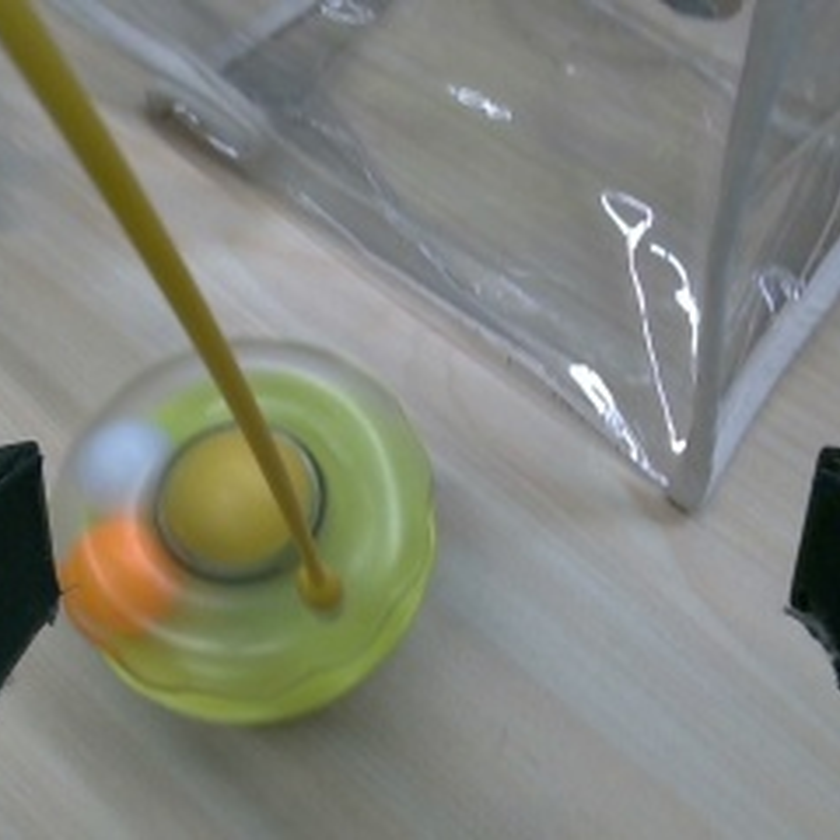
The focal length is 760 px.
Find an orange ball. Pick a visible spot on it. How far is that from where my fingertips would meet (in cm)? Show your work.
Where the fingertips would meet: at (412, 464), depth ≈ 11.2 cm
Orange ball: at (120, 572), depth ≈ 16.5 cm
Ahead = object depth - fingertip depth = 16.5 - 11.2 = 5.3 cm
Right of the fingertips ≈ -5.9 cm
Down from the fingertips ≈ 2.7 cm
Straight-line distance = √(ahead² + right² + down²) = √(5.3² + (-5.9)² + 2.7²) = 8.4 cm
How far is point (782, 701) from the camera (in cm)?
21.3
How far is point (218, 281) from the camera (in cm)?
26.1
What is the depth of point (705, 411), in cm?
21.0
